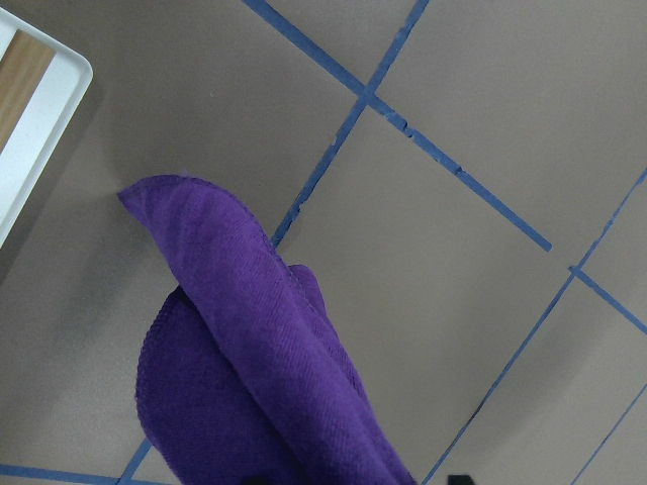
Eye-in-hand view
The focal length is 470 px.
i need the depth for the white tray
11.4 in
